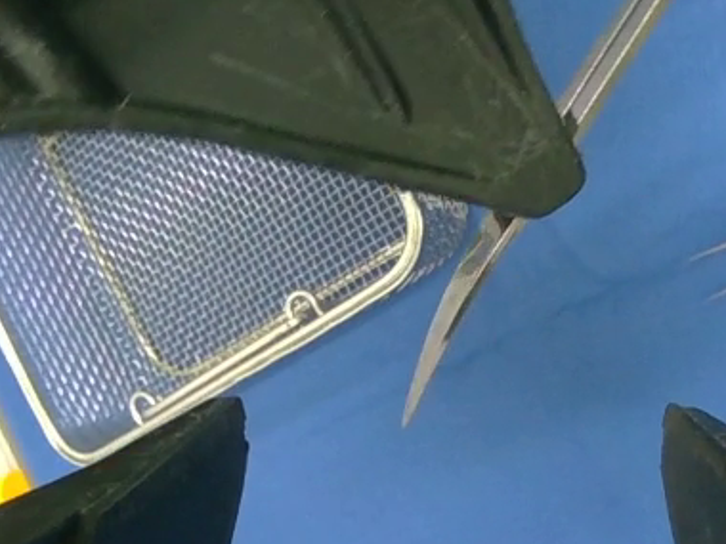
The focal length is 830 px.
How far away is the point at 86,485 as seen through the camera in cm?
10.5

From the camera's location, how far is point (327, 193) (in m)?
0.406

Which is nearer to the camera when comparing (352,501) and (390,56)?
(390,56)

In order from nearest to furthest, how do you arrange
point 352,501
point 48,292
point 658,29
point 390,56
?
point 390,56, point 658,29, point 352,501, point 48,292

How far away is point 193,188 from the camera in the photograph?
1.476 ft

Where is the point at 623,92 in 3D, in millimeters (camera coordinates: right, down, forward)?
(105, -72, 325)

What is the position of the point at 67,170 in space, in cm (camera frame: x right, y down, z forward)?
(-16.5, -5.7, 49.6)

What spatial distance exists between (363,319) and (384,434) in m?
0.059

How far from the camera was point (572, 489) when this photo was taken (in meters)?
0.362

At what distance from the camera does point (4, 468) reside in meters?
0.594

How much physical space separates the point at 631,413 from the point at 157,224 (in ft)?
0.891

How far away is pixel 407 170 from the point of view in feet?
0.446

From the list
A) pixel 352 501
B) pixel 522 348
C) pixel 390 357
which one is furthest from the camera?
pixel 352 501

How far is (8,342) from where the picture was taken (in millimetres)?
438

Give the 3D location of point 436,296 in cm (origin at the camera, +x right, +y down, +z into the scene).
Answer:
(3.5, 1.2, 38.5)

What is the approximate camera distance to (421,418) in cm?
39.9

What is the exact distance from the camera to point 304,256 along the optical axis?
418mm

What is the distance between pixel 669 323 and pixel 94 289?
31.9 centimetres

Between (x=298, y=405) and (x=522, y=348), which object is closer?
(x=522, y=348)

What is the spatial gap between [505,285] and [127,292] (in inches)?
9.09

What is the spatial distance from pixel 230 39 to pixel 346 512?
1.139ft

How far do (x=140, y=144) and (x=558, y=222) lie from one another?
23.8cm
